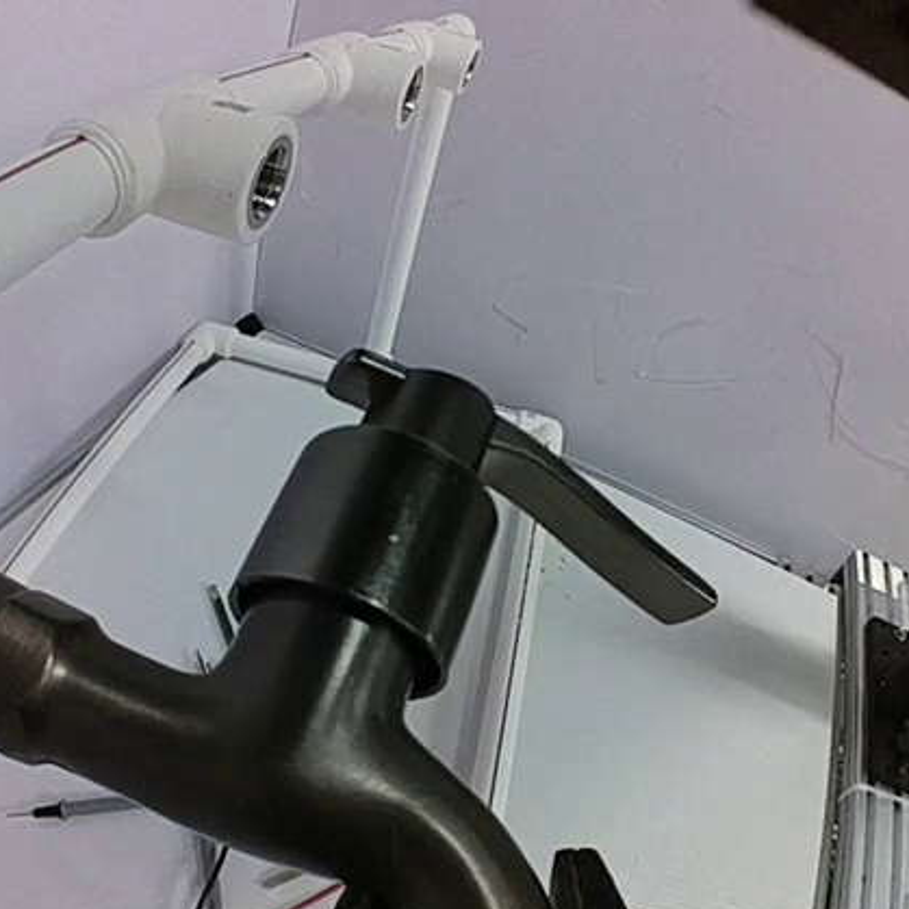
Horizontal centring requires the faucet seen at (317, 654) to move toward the right.
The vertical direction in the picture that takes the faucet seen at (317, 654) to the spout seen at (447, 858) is down.
